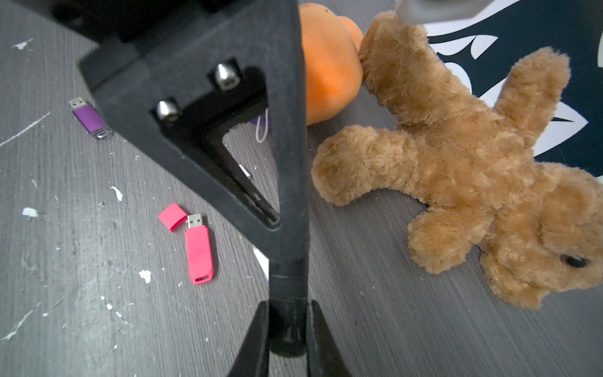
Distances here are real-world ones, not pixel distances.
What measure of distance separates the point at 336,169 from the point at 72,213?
0.225m

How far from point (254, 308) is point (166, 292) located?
0.070 metres

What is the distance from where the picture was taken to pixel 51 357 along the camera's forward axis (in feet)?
0.464

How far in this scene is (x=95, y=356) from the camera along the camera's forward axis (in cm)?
14.6

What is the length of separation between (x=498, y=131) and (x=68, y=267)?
37.9cm

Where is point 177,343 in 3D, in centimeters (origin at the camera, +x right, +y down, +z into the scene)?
(-8.4, 10.7, 15.7)

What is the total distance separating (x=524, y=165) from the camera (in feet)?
0.623

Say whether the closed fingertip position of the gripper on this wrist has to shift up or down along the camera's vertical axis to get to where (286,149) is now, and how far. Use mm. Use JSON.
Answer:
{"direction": "up", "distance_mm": 63}

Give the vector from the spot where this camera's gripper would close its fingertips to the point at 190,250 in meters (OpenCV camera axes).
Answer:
(-0.084, -0.004, 0.081)

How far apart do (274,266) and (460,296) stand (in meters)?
0.239

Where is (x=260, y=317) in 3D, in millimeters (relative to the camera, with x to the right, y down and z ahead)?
(-12, 47, 83)

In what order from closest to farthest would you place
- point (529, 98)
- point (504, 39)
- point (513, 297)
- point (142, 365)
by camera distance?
point (142, 365), point (529, 98), point (513, 297), point (504, 39)

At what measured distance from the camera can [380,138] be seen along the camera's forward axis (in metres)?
0.184

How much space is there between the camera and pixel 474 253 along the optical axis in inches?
9.47

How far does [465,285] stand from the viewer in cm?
22.4

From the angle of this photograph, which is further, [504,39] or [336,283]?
[504,39]

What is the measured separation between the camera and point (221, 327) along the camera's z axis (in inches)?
6.55

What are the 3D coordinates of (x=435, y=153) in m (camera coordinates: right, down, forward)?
(0.141, -0.034, 0.205)

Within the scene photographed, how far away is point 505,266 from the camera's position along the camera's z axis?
0.219 m

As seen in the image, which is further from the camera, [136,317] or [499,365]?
[499,365]

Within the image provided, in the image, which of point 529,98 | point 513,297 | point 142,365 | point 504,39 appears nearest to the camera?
point 142,365

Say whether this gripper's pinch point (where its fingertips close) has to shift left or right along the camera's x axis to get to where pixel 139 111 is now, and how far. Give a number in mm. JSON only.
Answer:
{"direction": "left", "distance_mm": 45}

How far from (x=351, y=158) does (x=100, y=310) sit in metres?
0.218

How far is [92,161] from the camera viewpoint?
19.9 cm

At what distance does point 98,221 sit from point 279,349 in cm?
18.8

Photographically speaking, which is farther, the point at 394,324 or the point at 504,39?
the point at 504,39

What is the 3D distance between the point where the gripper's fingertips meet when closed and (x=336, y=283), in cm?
11.5
